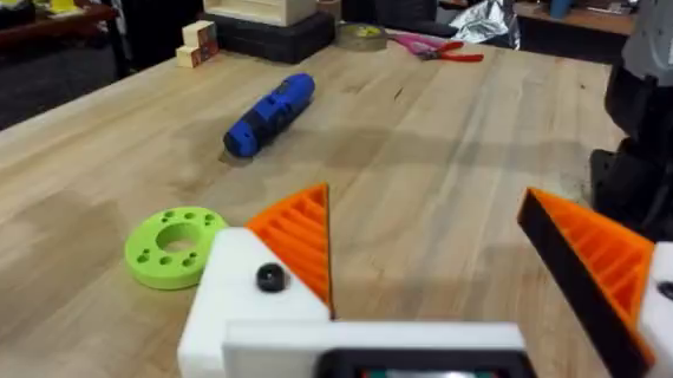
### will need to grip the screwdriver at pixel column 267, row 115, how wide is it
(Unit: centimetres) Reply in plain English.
Somewhere near 5.0 centimeters.

